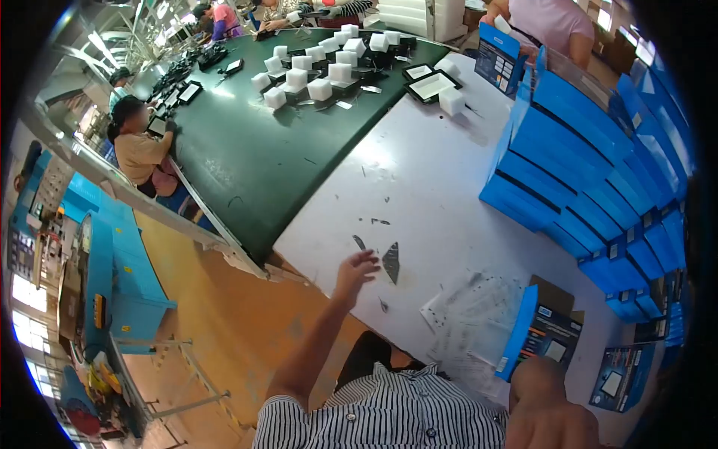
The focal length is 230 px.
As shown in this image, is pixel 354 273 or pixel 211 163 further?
pixel 211 163

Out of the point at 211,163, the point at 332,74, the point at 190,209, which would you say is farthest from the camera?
the point at 190,209

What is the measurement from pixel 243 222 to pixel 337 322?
0.467 metres

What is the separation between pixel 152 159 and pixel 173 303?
125.8 centimetres

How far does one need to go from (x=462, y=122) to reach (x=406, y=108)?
19.8 cm

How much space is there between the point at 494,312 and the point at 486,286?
0.068 m

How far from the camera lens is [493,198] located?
1.604 ft

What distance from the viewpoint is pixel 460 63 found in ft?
2.415

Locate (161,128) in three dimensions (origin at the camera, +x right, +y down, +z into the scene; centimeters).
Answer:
(-125.5, -65.7, 100.3)

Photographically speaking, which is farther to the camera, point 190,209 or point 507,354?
point 190,209

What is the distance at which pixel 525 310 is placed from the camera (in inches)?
16.04

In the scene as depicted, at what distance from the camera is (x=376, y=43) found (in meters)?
0.743

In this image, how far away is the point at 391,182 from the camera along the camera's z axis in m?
0.621

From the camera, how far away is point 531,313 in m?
0.376

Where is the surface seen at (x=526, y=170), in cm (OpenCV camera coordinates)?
(36.3, -12.0, 36.6)

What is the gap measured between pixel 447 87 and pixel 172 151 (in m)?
1.388

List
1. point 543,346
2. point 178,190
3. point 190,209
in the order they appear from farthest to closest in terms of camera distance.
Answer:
point 190,209
point 178,190
point 543,346

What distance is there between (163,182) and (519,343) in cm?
185.8

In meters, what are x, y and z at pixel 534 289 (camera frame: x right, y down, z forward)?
(0.435, 0.145, 0.410)

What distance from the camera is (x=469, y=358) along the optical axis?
1.372 feet

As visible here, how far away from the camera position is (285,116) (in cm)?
82.3

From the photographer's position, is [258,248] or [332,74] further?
[332,74]

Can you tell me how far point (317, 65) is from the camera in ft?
2.645
